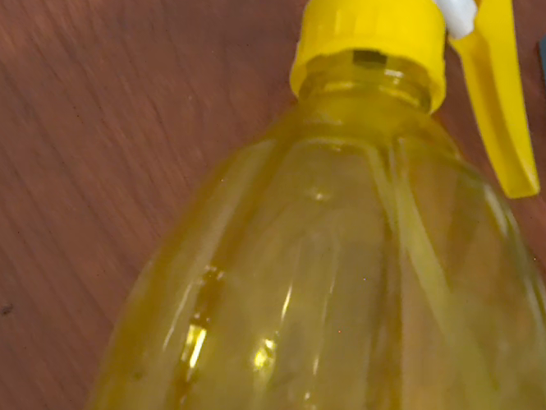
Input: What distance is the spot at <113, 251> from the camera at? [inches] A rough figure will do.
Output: about 6 inches
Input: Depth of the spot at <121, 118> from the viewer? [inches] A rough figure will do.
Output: about 6 inches
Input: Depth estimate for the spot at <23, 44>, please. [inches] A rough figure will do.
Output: about 6 inches
